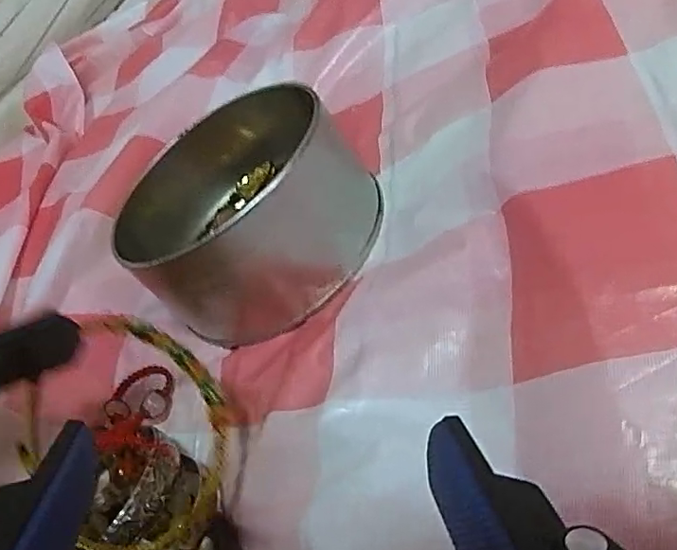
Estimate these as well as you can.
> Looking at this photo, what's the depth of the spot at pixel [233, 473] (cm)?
17.3 cm
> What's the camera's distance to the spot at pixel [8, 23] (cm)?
61.6 cm
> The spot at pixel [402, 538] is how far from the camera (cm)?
13.0 cm
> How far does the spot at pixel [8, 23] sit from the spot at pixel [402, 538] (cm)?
76.1 cm
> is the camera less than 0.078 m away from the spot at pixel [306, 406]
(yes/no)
no
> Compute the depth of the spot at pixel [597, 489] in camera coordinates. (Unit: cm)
11.2 cm
